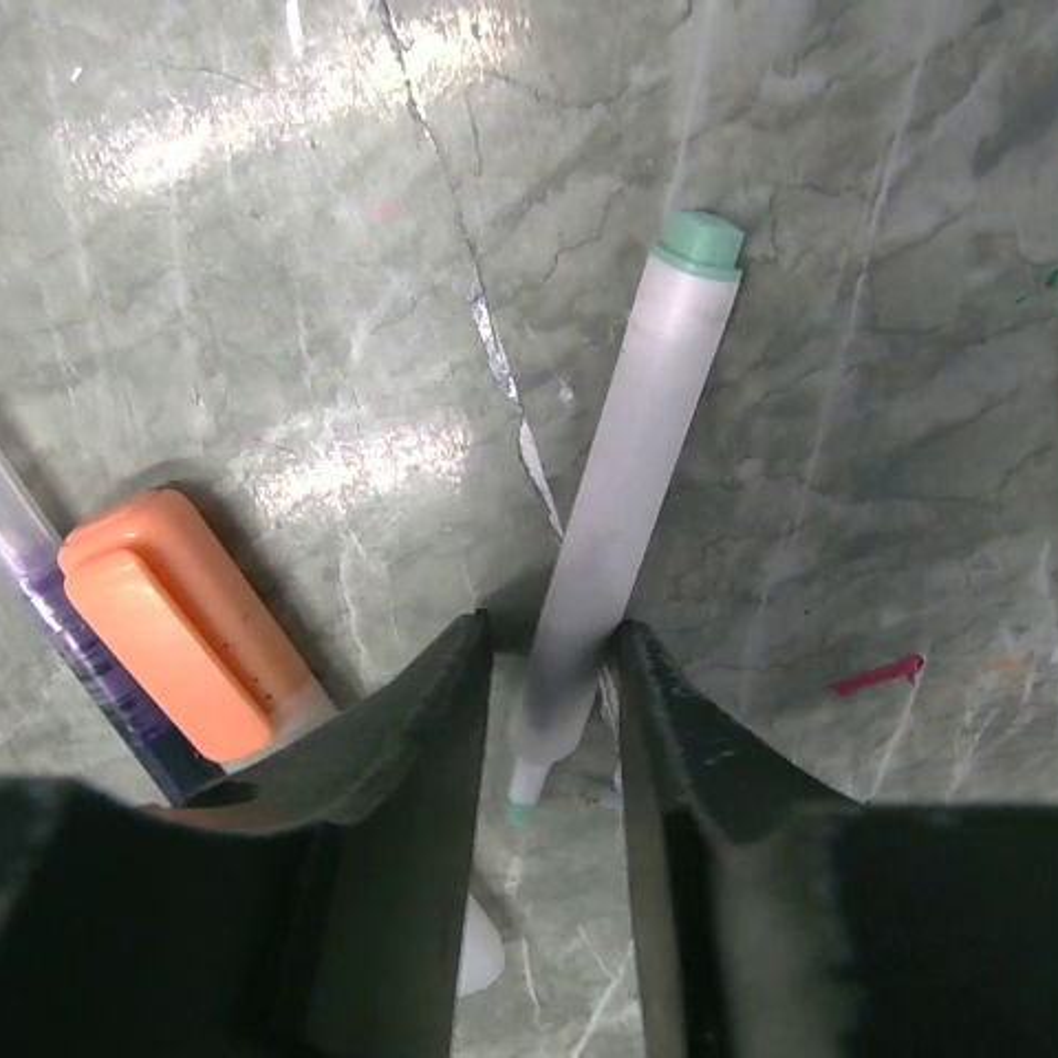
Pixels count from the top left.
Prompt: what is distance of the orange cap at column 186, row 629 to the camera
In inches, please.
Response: 5 inches

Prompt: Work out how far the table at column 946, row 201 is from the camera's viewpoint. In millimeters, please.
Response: 119 millimeters

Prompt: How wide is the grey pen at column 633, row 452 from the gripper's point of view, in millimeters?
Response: 13 millimeters

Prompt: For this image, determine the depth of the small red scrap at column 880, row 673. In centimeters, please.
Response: 15 centimeters

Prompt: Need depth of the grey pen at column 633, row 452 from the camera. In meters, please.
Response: 0.13 meters

